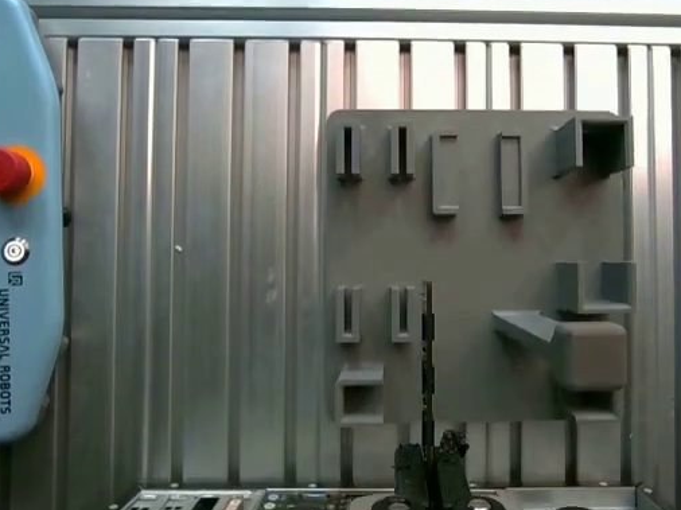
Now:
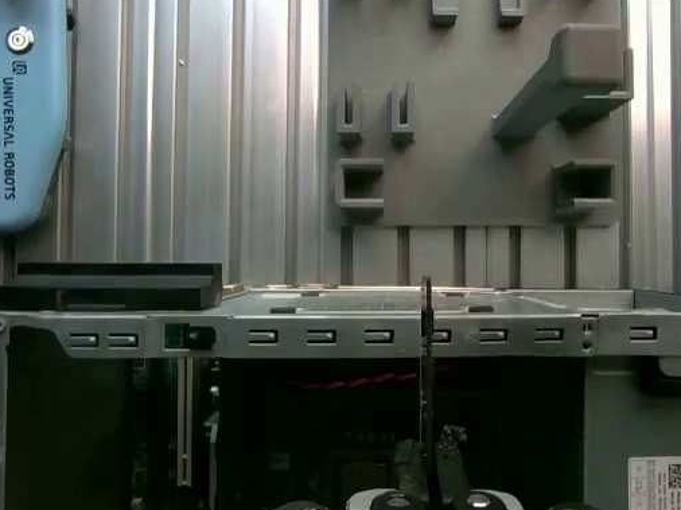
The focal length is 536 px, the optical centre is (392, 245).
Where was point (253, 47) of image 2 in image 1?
[251, 238]
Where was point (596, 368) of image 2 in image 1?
out of view
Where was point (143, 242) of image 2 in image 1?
[141, 437]
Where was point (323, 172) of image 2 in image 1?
[321, 366]
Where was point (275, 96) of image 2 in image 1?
[273, 283]
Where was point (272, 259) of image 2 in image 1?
[271, 452]
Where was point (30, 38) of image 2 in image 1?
[26, 248]
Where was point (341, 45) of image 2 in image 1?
[340, 238]
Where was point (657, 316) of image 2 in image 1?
out of view
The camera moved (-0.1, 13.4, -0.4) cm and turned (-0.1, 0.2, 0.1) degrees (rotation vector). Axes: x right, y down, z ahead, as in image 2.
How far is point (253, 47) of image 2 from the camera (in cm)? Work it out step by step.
Match in image 1: (251, 238)
Lens distortion: small
Without the rotation = (251, 238) rotated by (0.1, -0.2, -0.1) degrees = (249, 237)
Shift in y = 237 − 47 = 190 px
Pixels from centre = 237 − 245 = -8 px
Depth = (focal length × move down − pixels from centre × move ahead) / shift = (536 × 13.4 − (-8) × (-0.4)) / 190 = (7182.4 − 3.2) / 190 = 7179.2 / 190 = 37.8 cm
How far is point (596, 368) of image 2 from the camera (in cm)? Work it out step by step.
Match in image 1: out of view, so can't triangulate
Estimated depth ≈ 22.1 cm
